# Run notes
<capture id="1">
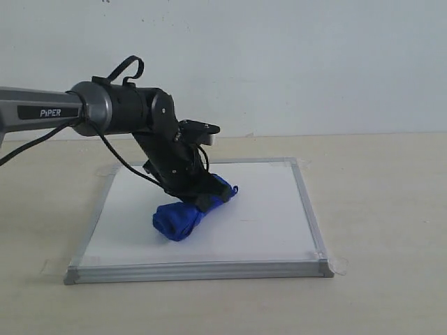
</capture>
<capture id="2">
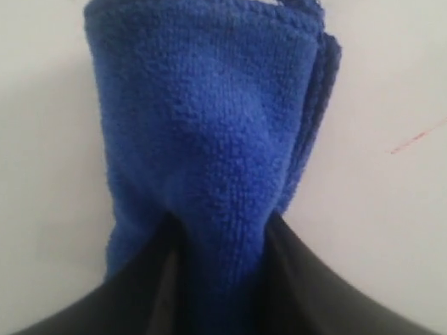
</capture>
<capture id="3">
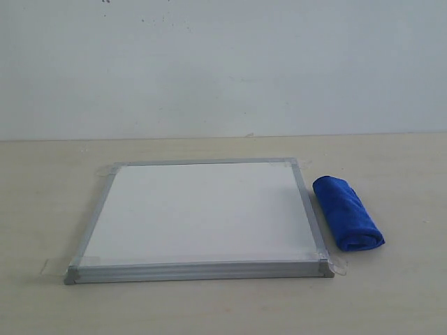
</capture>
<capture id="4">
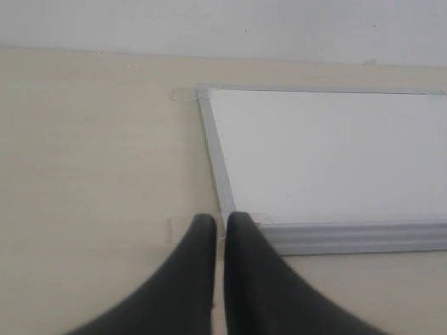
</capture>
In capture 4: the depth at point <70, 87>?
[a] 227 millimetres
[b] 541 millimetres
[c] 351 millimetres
[b]
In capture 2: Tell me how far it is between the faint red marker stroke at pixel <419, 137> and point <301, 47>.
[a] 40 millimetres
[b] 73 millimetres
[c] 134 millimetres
[b]
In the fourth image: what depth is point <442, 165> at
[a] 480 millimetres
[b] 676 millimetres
[a]
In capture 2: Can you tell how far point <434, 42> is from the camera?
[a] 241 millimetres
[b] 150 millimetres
[b]
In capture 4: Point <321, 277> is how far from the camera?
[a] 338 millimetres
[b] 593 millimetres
[a]
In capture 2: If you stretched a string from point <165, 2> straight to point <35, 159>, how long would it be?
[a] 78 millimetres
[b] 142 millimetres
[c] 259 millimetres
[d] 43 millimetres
[a]
